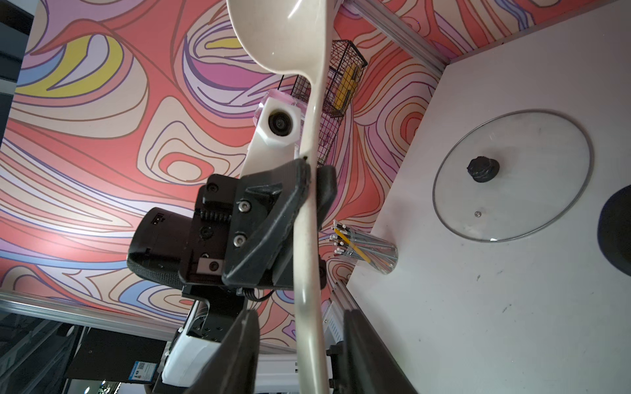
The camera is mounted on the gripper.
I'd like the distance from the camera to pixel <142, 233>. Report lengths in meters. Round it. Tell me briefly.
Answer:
0.19 m or so.
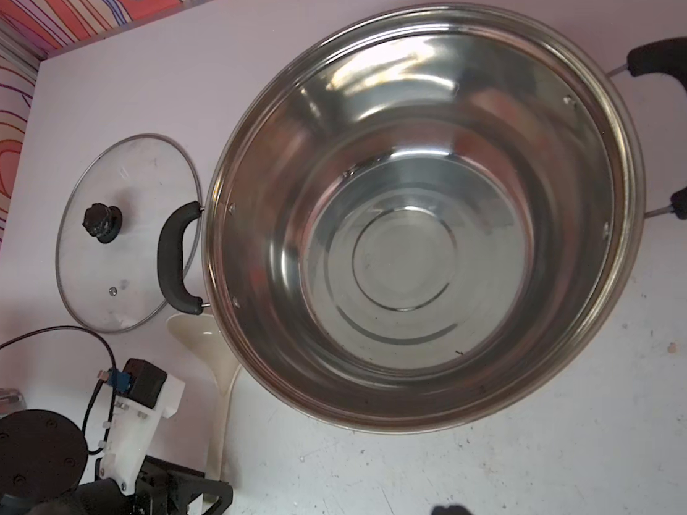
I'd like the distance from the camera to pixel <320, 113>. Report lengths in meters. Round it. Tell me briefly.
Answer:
0.36 m or so.
